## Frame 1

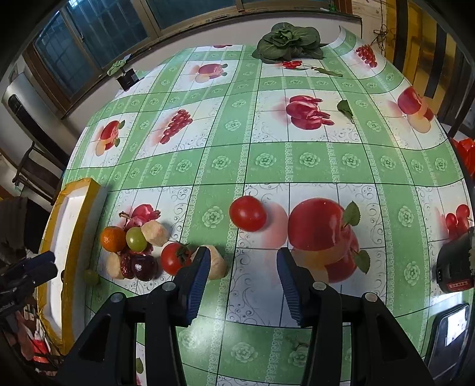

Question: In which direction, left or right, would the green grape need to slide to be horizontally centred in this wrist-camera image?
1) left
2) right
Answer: 2) right

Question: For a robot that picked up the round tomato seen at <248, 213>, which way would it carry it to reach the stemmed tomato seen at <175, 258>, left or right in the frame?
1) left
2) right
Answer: 1) left

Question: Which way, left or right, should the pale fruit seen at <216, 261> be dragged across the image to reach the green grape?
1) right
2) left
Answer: 2) left

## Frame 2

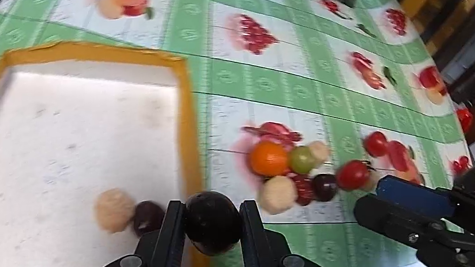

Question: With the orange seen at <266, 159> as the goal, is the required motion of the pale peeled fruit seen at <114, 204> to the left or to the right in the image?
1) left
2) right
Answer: 2) right

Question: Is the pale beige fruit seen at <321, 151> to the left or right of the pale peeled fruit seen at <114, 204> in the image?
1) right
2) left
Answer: 1) right

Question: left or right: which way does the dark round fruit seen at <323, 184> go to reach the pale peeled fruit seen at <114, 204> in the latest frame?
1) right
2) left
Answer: 2) left

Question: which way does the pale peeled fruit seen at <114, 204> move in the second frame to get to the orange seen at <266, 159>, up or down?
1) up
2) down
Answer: 1) up

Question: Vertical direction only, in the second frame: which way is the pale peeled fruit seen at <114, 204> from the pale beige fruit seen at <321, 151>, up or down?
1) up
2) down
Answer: 2) down

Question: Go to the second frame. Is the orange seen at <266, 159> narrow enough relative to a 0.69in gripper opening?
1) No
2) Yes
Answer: 1) No

